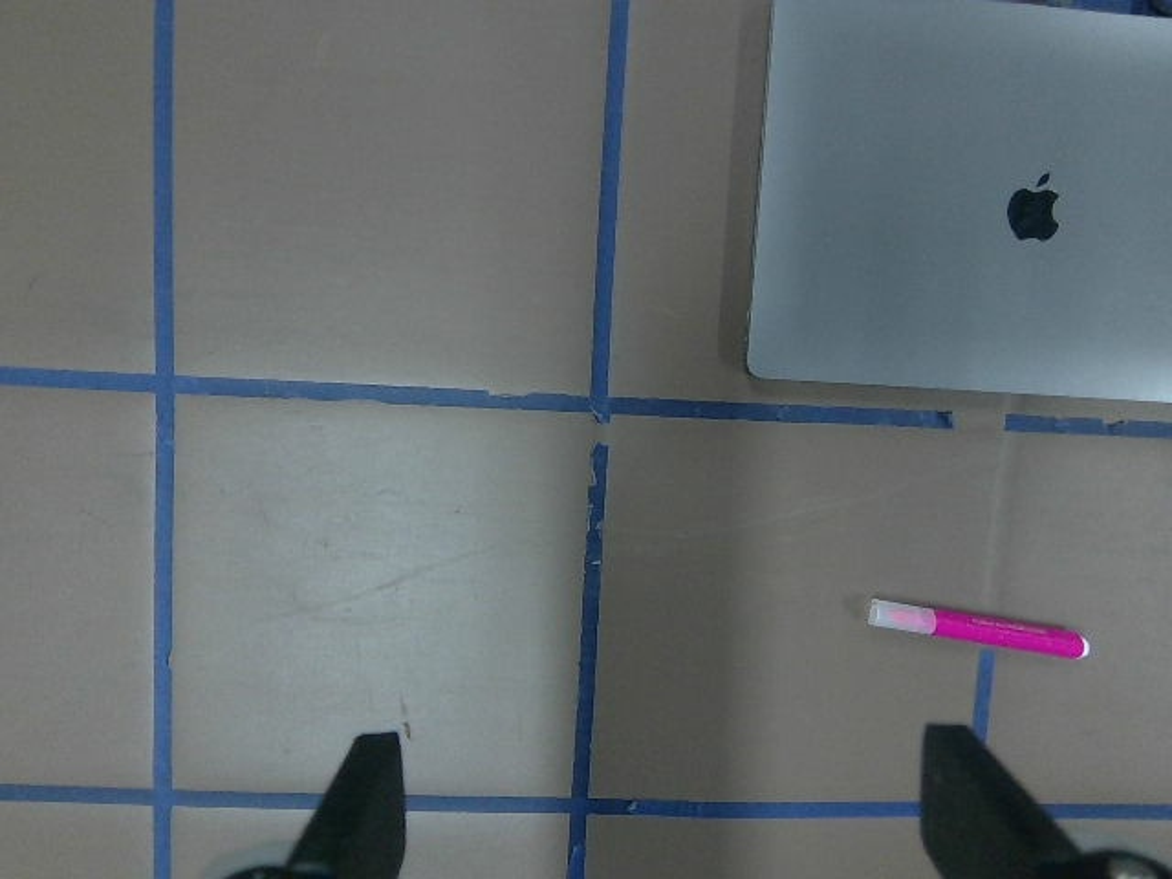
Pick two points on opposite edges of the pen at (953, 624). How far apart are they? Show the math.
True span ≈ 13.6 cm
Edge pixels: (869, 610), (1089, 649)
Apparent span = √((1089 - 869)² + (649 - 610)²) = 223 px
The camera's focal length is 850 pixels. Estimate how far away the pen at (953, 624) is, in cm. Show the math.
Depth = focal length · true span / apparent span = 850 · 13.6 / 223 = 51.8 cm
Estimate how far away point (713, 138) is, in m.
0.465
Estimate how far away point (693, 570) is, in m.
0.491
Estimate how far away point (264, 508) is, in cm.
47.2
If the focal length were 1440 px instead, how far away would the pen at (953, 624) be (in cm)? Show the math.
Depth = focal length · true span / apparent span = 1440 · 13.6 / 223 = 87.8 cm
